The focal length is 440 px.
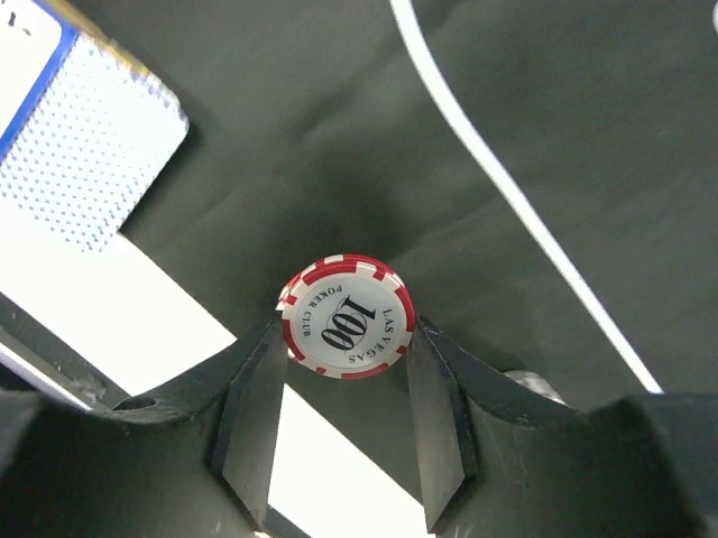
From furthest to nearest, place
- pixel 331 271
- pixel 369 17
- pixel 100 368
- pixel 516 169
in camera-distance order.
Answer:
pixel 100 368, pixel 516 169, pixel 369 17, pixel 331 271

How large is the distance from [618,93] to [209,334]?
0.19 m

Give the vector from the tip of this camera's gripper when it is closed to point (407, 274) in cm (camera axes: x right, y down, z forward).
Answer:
(2.5, -1.6, 3.8)

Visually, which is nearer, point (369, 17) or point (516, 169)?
point (369, 17)

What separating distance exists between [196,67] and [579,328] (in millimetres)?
192

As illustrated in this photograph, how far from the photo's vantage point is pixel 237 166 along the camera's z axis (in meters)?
0.17

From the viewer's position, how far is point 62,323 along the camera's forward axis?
0.626 feet

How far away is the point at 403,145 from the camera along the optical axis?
0.555 feet

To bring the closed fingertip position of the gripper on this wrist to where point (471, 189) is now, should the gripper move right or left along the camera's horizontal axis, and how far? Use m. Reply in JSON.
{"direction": "right", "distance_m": 0.049}

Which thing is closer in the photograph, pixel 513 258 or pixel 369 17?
pixel 369 17

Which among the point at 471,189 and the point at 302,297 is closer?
the point at 302,297

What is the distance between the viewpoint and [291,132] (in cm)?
16.6

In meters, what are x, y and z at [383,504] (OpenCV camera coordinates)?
(0.014, 0.126, 0.233)

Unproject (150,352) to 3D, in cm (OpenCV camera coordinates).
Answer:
(-9.2, 3.8, 19.7)

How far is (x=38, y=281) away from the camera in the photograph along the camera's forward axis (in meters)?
0.18

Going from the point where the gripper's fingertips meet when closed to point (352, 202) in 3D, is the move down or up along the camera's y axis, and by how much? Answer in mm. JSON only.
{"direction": "up", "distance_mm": 45}

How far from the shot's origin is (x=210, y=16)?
5.98 inches

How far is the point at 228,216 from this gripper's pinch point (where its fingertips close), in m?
0.07

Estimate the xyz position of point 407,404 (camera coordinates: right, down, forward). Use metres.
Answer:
(0.024, 0.065, 0.211)

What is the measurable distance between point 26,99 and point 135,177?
0.129 ft

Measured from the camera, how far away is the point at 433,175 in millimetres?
174

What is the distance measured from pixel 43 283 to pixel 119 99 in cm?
9.2

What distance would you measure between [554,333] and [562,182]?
0.07 m

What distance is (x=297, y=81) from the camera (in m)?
0.16

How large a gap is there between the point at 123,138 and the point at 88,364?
112mm

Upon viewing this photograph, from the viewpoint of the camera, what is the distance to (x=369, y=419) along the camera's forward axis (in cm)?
21.3

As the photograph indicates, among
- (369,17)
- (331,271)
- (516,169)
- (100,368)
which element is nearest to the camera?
(331,271)
